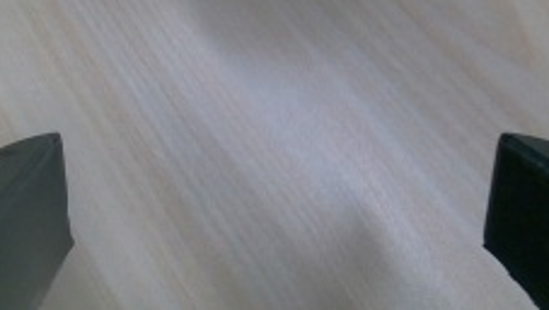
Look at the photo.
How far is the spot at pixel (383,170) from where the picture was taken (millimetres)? 145 millimetres.
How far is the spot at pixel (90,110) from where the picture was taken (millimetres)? 141 millimetres.
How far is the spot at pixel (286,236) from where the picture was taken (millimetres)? 139 millimetres.
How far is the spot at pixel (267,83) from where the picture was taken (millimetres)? 148 millimetres.
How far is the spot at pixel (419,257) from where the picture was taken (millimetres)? 141 millimetres.
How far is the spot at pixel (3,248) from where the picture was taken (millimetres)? 69 millimetres.
